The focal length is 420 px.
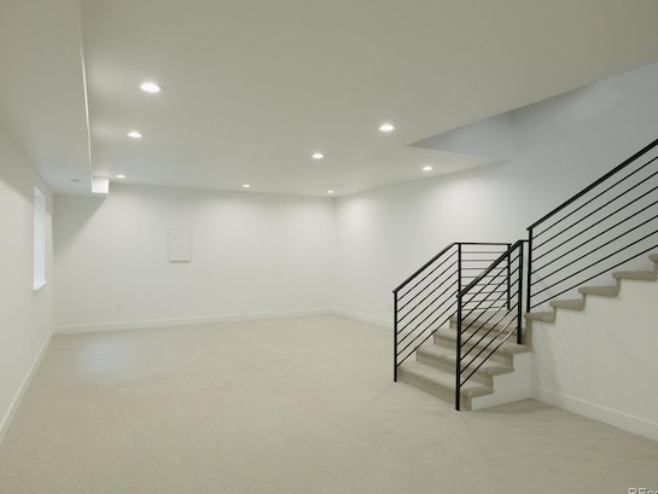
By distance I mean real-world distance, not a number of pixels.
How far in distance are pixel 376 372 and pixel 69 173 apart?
4468mm

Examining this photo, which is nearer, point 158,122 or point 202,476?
point 202,476

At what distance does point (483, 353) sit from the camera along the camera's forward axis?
4260mm

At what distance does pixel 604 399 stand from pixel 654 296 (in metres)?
0.97

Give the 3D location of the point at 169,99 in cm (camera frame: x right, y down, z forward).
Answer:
(-124, -114, 323)

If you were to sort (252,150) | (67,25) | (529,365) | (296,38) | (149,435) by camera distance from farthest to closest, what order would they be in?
(252,150), (529,365), (149,435), (296,38), (67,25)

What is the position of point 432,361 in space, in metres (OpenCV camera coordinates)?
(1.12, 1.24, 4.58)

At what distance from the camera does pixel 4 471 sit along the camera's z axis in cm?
272

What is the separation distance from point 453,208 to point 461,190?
0.31 meters

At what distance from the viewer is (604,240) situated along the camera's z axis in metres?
4.43

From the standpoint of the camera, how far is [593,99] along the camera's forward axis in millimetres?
4562

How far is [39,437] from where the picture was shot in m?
3.21

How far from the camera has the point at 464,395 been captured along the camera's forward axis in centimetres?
381

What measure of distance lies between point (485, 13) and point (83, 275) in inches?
288

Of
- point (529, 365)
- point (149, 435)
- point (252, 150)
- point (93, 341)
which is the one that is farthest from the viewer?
point (93, 341)

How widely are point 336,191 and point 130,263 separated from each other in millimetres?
4093

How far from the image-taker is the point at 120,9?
6.54ft

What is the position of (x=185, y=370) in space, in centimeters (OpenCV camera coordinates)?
(-173, 148, 502)

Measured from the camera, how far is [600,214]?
4.46 m

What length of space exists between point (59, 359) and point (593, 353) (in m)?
6.12

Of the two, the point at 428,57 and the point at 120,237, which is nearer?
the point at 428,57

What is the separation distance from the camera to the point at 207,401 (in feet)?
13.1

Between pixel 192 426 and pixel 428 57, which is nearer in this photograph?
pixel 428 57
